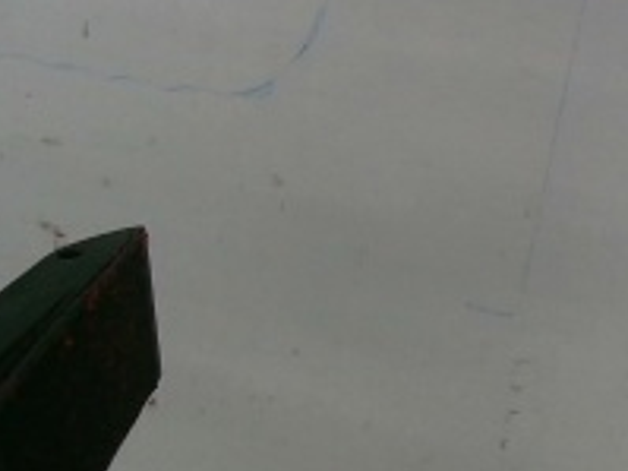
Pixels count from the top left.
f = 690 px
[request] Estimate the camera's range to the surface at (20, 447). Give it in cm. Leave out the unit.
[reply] 6.6
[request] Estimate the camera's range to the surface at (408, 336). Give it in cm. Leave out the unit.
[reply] 23.4
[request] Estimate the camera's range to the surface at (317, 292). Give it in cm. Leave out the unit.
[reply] 23.9
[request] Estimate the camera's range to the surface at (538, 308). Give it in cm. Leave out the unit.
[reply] 21.8
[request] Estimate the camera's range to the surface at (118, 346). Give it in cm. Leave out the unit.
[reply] 8.5
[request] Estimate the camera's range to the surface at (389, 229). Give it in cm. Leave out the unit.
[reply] 22.5
